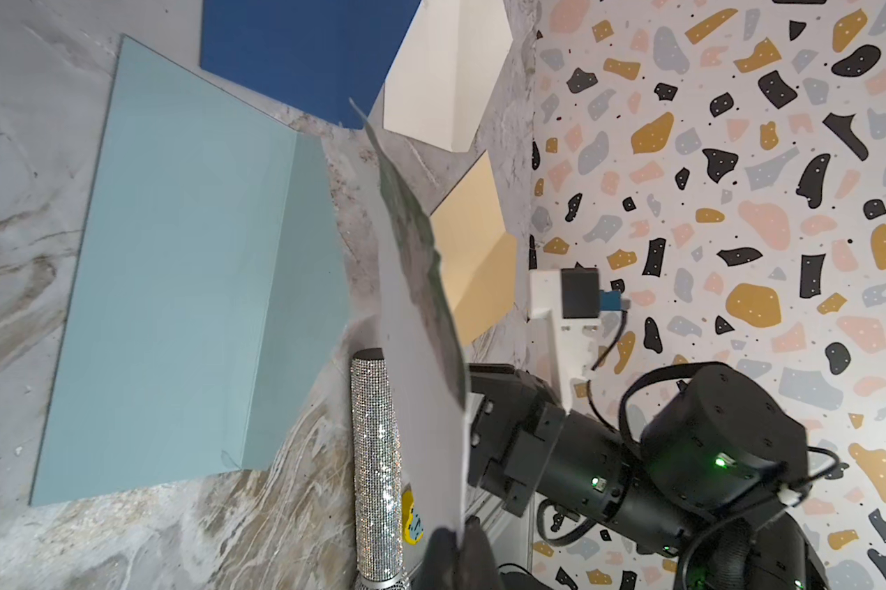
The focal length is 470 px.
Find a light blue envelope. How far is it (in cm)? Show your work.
Pixel: (207, 319)
Opposite edges: (77, 270), (346, 323)
Size in the image = √((346 − 77)² + (323 − 270)²) = 274 px
Actual size ≈ 17.9 cm
Distance = focal length × actual size / size in the image = 470 × 17.9 / 274 = 30.7 cm
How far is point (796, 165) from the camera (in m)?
0.575
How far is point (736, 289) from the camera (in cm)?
62.6
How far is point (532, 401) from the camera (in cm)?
28.8
